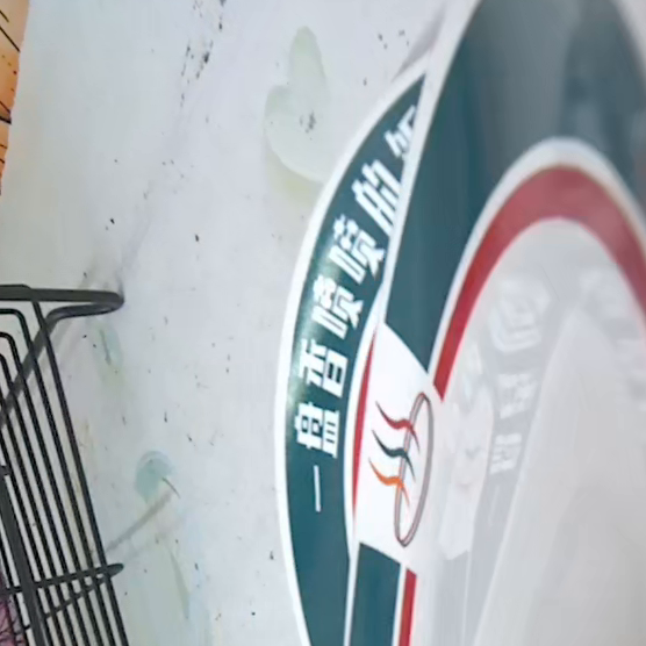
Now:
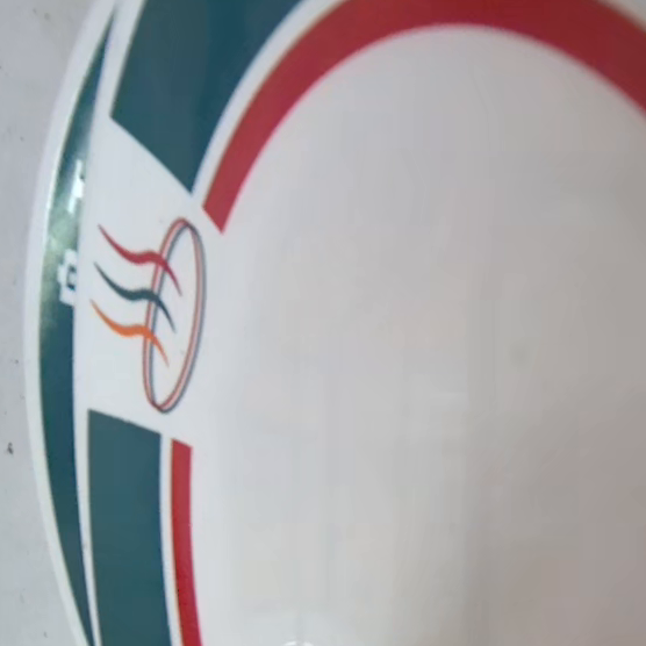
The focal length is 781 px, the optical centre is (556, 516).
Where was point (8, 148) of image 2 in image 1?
[261, 334]
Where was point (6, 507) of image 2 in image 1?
[271, 601]
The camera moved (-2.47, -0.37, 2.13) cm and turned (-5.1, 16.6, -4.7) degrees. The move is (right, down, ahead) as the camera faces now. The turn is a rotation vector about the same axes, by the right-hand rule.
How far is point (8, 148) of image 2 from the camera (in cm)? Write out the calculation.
In image 1: (261, 334)
Lens distortion: small, but non-square pixels can throw off triangulation
Depth by eye ≈ 17.3 cm
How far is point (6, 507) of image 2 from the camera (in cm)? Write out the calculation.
In image 1: (271, 601)
Lens distortion: small
Corrected for the turn = (271, 601) rotated by (5.1, -16.6, 4.7) degrees = (-27, 501)
Shift in x = -27 - 6 = -33 px
Pixels from centre = -27 - 556 = -583 px
Depth = (focal length · move right - pixels from centre · move ahead) / shift = (781 · (-2.47) - (-583) · 2.13) / (-33) = (-1929.07 - (-1241.79)) / (-33) = -687.28 / (-33) = 20.8 cm
